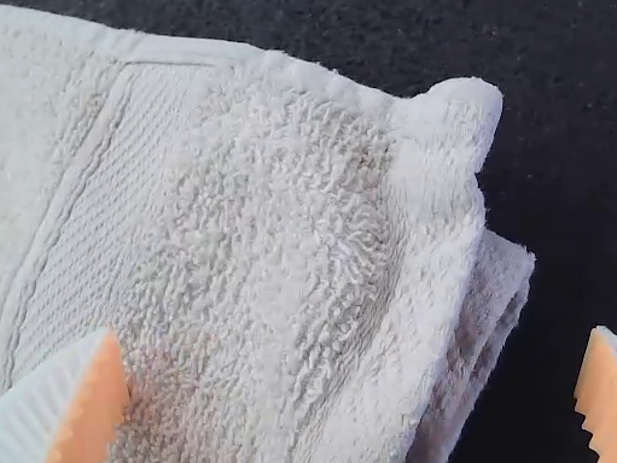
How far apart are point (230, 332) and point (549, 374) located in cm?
6.2

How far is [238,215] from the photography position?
126 mm

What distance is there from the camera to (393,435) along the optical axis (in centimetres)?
10.2

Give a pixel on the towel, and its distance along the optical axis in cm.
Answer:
(274,255), 12.2 cm

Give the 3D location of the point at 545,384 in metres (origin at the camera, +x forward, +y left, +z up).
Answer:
(0.120, -0.046, -0.030)

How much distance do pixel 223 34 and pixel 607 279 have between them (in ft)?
0.336

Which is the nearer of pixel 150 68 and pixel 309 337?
pixel 309 337

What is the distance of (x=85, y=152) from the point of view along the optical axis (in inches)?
5.54

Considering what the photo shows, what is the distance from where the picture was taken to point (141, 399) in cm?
12.4

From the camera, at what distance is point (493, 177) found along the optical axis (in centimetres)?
12.8

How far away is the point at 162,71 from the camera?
5.57 inches

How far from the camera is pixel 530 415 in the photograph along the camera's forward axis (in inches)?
4.68

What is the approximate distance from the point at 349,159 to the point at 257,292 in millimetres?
30

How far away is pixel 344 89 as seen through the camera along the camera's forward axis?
0.127m

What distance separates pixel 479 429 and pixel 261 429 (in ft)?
0.141

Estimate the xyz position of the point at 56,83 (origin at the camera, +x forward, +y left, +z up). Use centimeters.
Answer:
(15.2, 6.4, 3.7)

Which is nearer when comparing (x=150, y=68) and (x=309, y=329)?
(x=309, y=329)
